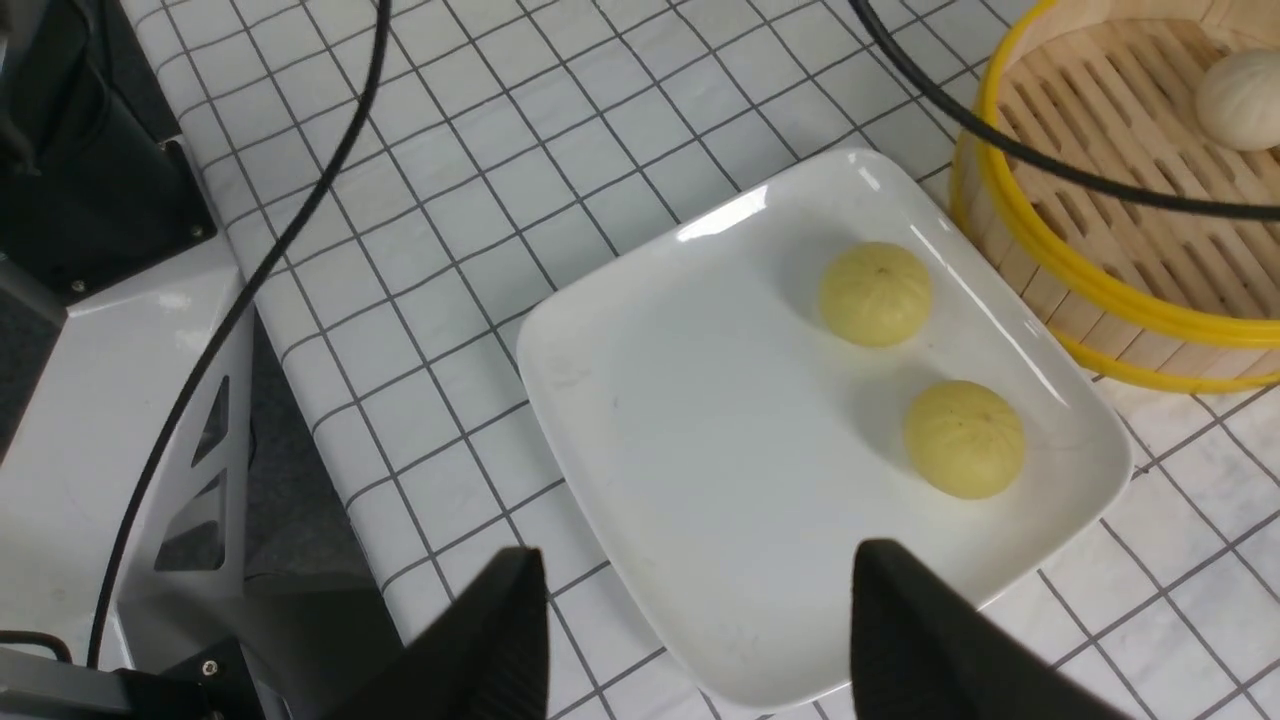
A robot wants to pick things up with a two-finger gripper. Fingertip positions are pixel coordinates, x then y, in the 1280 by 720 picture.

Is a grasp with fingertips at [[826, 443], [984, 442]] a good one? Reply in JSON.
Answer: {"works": false, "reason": "finger_hits_object"}

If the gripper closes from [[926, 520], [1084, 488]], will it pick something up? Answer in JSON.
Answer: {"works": false, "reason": "slips"}

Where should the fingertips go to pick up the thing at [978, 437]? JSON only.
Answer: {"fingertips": [[883, 408], [1038, 488]]}

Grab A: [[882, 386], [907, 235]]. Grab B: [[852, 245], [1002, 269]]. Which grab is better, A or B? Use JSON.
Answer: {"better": "A", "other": "slips"}

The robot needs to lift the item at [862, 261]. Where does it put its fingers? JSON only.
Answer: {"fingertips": [[798, 291], [948, 319]]}

